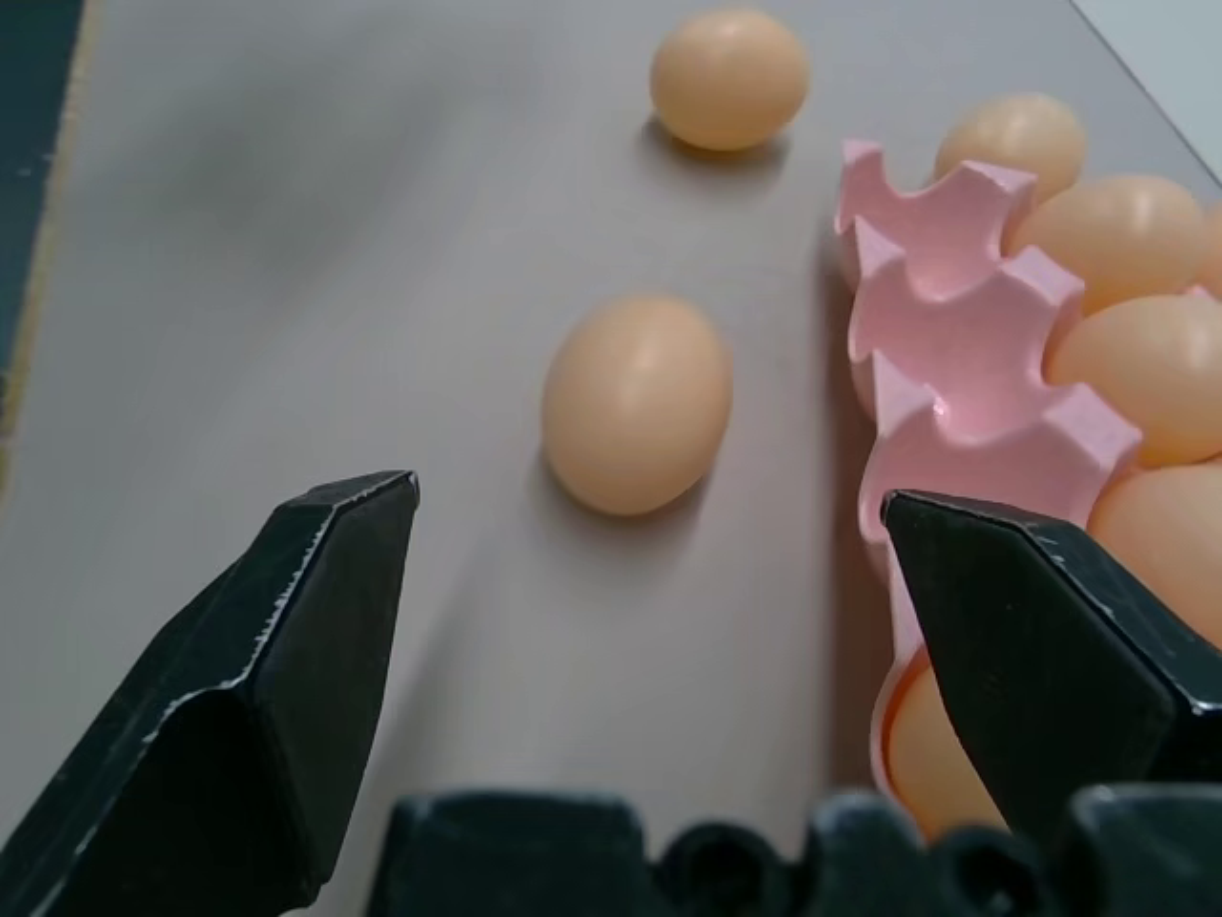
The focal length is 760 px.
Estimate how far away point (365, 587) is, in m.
0.080
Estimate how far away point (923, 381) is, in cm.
18.9
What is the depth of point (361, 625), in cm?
7.8
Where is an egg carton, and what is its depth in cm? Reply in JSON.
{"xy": [951, 323], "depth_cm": 18.9}
